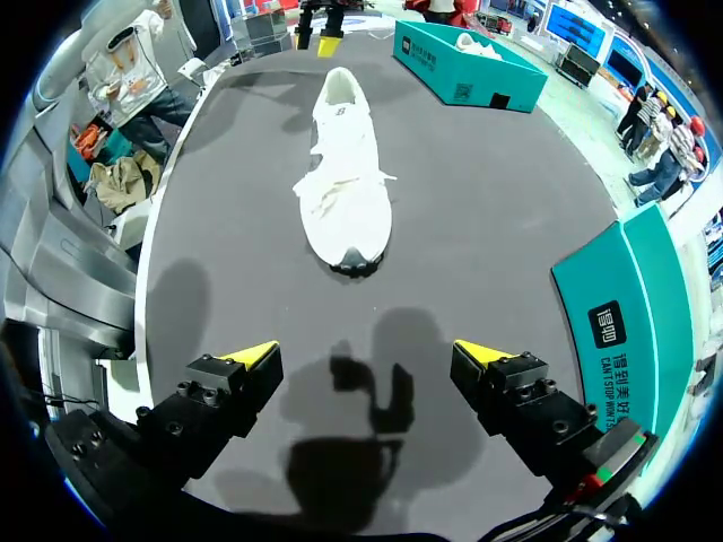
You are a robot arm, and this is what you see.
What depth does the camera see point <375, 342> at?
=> 24.4 cm
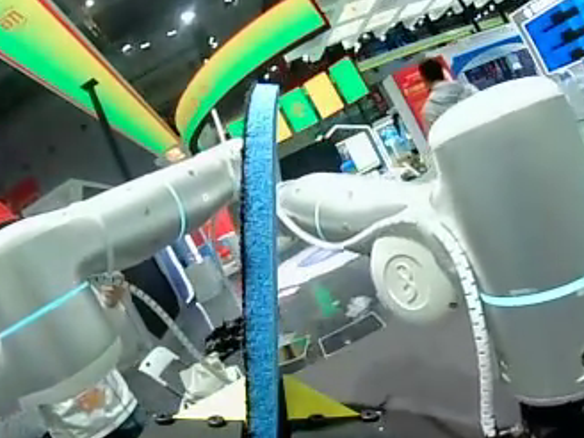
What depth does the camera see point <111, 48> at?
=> 617.3 cm
